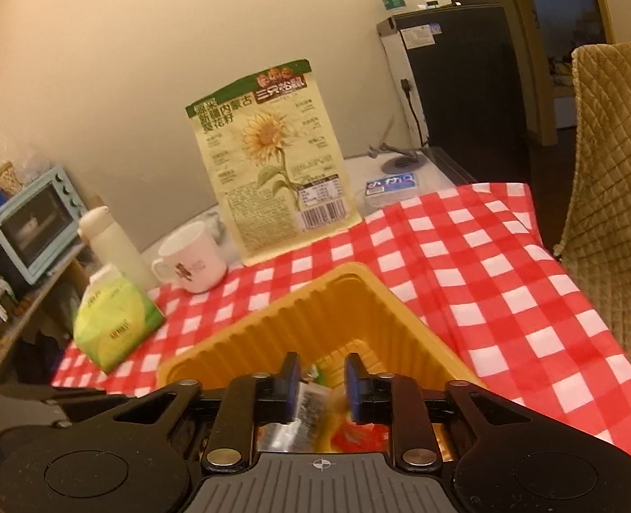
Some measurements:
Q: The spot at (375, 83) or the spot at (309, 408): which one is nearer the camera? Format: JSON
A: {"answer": "spot at (309, 408)"}
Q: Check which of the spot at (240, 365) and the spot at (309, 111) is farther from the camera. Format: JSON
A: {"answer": "spot at (309, 111)"}
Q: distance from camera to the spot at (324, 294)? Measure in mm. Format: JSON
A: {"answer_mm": 296}
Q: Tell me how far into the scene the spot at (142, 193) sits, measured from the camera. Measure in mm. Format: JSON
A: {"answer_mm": 1196}
